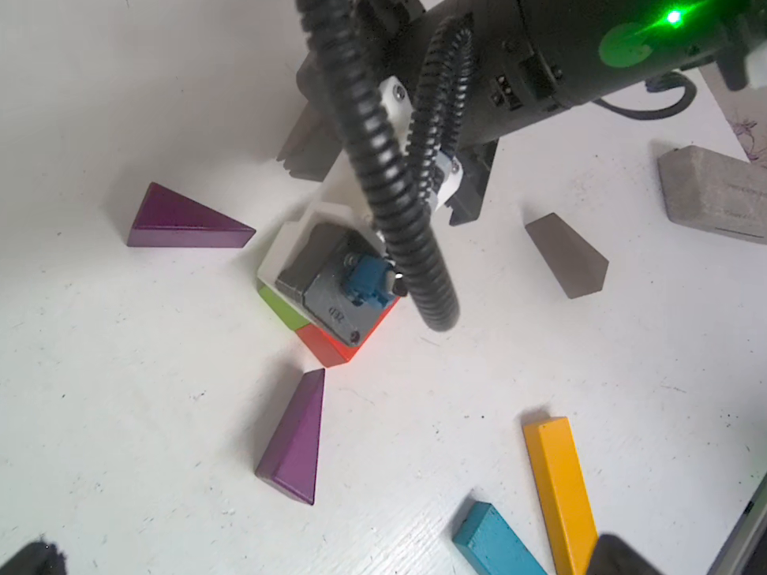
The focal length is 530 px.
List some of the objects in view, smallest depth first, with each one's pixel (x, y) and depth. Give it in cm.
purple triangular block: [289, 461], 26.3 cm
purple triangular block: [164, 217], 26.6 cm
gray block: [578, 268], 39.4 cm

